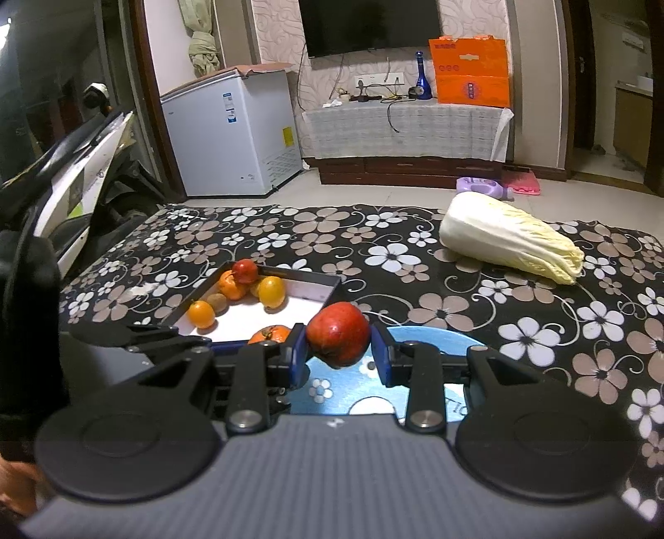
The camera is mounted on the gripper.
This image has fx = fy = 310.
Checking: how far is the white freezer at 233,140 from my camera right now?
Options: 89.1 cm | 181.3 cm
181.3 cm
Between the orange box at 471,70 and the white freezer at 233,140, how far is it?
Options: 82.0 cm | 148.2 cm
148.2 cm
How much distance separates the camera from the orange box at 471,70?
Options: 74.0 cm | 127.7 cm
127.7 cm
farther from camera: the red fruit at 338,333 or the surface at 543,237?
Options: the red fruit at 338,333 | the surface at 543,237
the surface at 543,237
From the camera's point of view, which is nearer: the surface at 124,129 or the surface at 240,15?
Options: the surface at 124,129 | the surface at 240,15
the surface at 124,129
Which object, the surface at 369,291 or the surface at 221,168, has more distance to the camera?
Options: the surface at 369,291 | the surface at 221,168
the surface at 221,168
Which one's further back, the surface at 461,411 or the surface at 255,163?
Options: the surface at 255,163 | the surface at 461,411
the surface at 255,163
